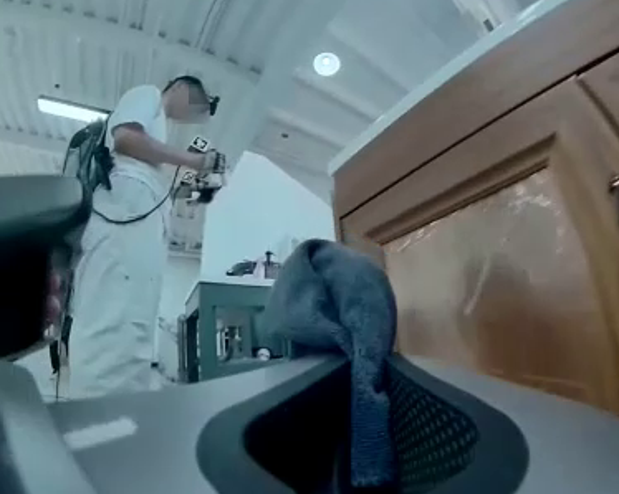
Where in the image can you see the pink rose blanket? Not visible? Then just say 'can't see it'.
can't see it
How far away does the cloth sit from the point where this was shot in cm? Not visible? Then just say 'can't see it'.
10.3
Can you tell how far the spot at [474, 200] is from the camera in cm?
16.5
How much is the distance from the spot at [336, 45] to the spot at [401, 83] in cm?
202.7
